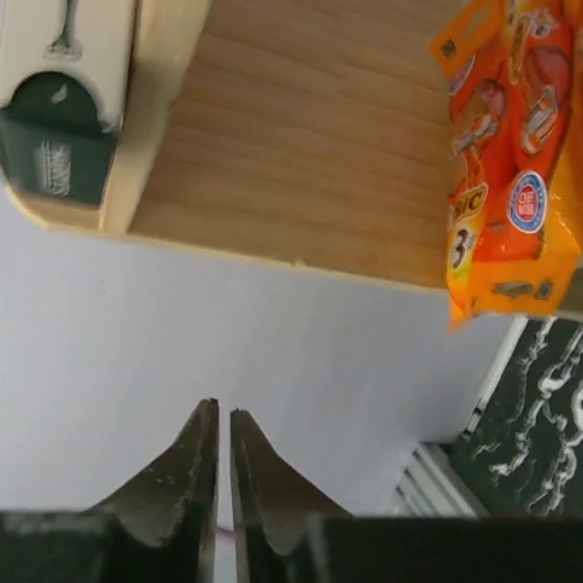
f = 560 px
What is the fingertip distance to the shiny orange pack near <521, 205>?
[A] 170 mm
[B] 352 mm
[A] 170 mm
